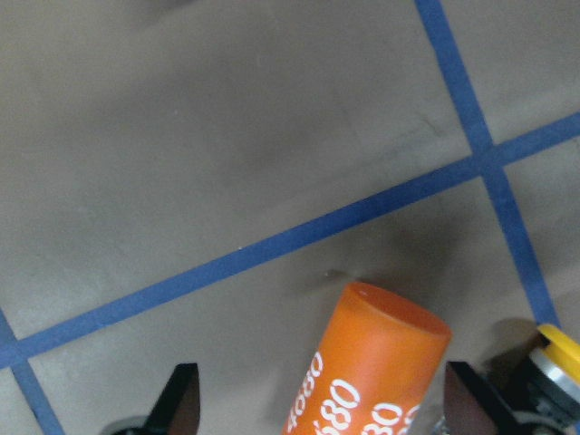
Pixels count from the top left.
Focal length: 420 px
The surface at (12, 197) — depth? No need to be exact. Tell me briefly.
The depth of the surface at (12, 197) is 19 cm.
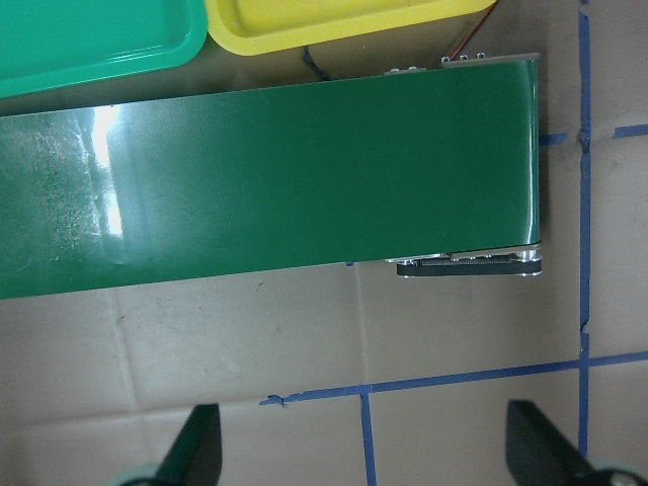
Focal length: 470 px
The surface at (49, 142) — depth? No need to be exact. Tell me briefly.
The depth of the surface at (49, 142) is 37 cm.
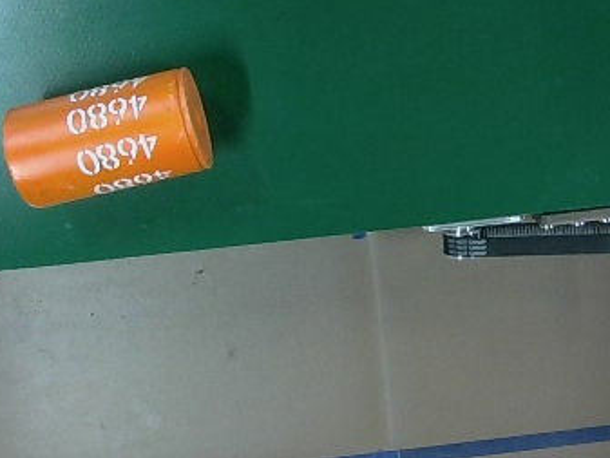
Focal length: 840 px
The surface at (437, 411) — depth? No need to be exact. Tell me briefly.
The depth of the surface at (437, 411) is 50 cm.
